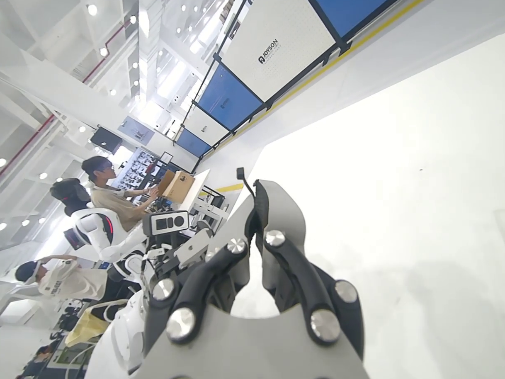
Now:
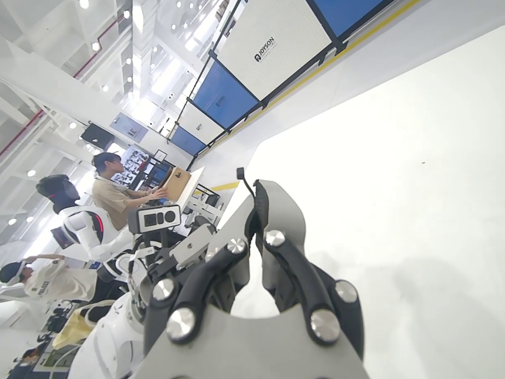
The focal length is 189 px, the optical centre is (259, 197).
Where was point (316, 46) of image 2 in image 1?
[320, 47]
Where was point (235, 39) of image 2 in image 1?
[240, 41]
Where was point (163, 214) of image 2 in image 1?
[173, 218]
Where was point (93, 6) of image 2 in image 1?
[101, 13]
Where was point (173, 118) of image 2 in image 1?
[178, 120]
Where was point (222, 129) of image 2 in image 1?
[227, 131]
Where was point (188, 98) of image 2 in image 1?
[194, 100]
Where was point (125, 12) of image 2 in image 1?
[132, 17]
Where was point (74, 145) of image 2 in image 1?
[84, 148]
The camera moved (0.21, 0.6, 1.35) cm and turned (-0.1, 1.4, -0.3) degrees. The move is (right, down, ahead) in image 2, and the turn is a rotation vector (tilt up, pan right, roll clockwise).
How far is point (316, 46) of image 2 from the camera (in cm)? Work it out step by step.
Same point in image 1: (320, 47)
Lens distortion: small
With the camera's turn undone = (320, 47) rotated by (0.1, -1.4, 0.3) degrees = (316, 48)
Shift in y = 48 - 46 = 2 px, too small to triangulate
Depth by eye ≈ 205.4 cm
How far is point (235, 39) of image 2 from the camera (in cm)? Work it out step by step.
Same point in image 1: (240, 41)
Lens distortion: small
With the camera's turn undone = (240, 41) rotated by (0.1, -1.4, 0.3) degrees = (236, 40)
Shift in x = 236 - 235 = 1 px, too small to triangulate
Depth by eye ≈ 226.3 cm
